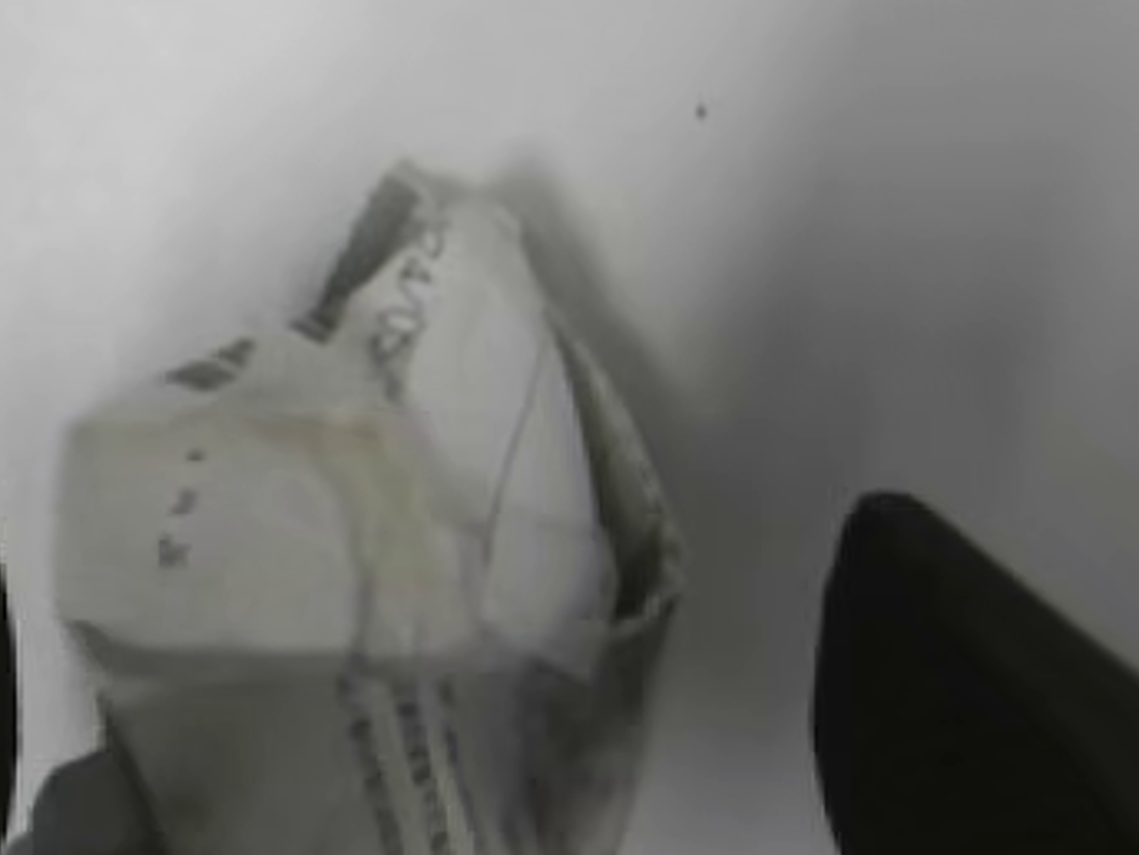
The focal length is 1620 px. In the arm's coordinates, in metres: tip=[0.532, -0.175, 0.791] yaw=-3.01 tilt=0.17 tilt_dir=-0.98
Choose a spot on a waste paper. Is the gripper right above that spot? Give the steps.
Waste paper: pixel (369, 657)
Spot straight below the gripper: (420, 634)
Error right in the image ~ -0.003 m
Error up in the image ~ 0.006 m
Image right, in the arm's axes = (cos(yaw), sin(yaw)) = (cos(-3.01), sin(-3.01)) = (-0.991, -0.131)
Image up, in the arm's axes = (-sin(yaw), cos(yaw)) = (0.131, -0.991)
Move = error right * image right + error up * image up = -0.003 * (-0.991, -0.131) + 0.006 * (0.131, -0.991) = (0.004, -0.006) m
New position = tip + move = (0.532, -0.175) + (0.004, -0.006) = (0.536, -0.181) m
Distance to move = sqrt(0.004**2 + (-0.006)**2) = 0.007 m
Lined up (within 0.02 m)? 0.007 < 0.02, so yes
